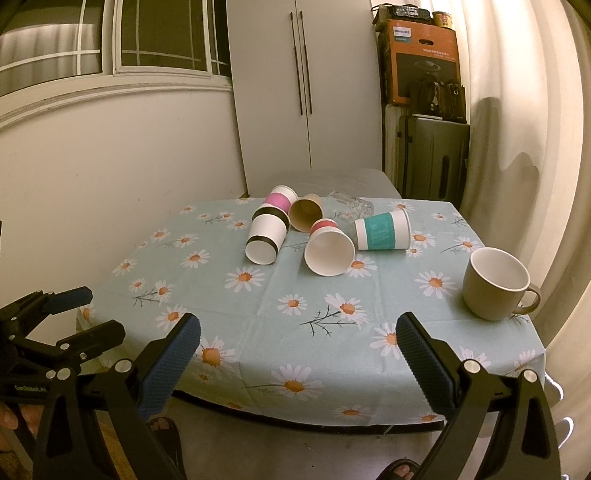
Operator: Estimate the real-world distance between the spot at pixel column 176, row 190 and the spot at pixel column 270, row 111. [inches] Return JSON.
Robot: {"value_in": 34.3}
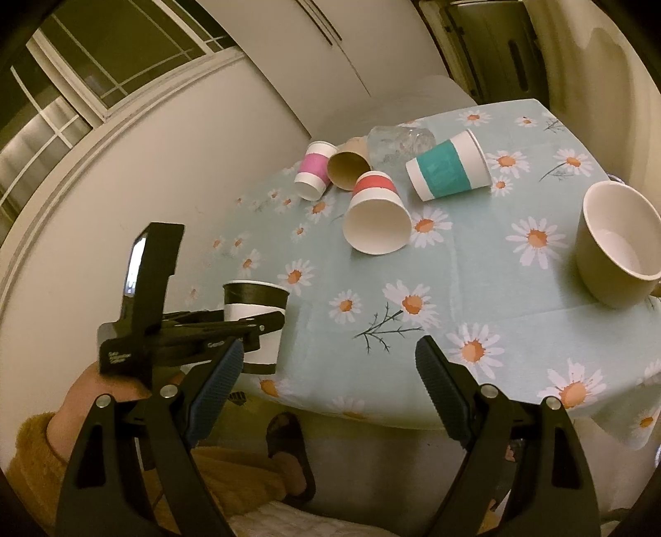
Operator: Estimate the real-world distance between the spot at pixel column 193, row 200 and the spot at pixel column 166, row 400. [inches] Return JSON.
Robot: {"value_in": 38.4}
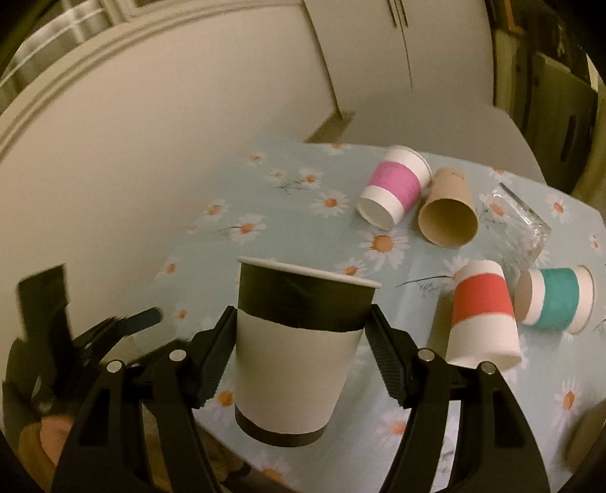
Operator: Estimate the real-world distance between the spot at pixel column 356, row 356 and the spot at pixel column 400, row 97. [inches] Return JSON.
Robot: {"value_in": 29.8}
